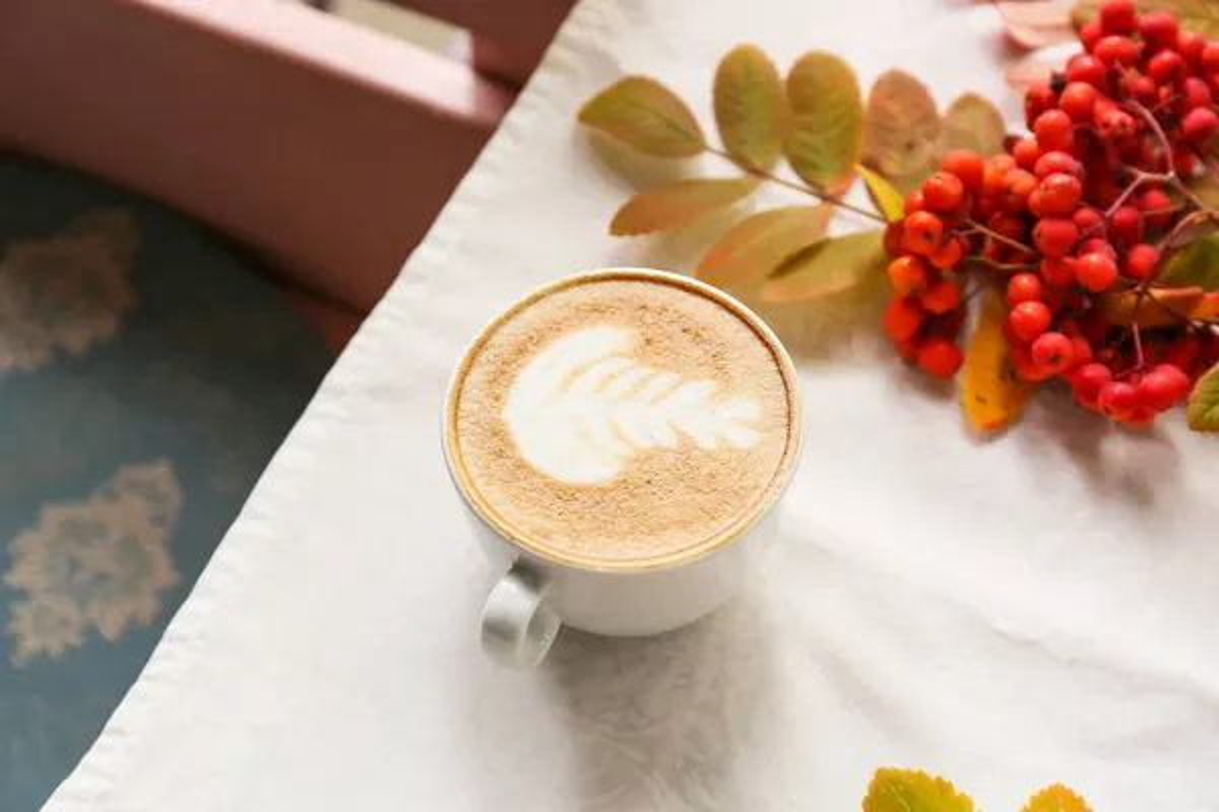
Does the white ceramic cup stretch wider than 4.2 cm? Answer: yes
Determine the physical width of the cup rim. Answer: approximately 8.8 cm
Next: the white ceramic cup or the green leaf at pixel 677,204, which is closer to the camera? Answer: the white ceramic cup
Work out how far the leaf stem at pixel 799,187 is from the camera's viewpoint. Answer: approximately 55.2 cm
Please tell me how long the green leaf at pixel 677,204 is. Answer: approximately 4.6 cm
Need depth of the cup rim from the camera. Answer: approximately 42.8 cm
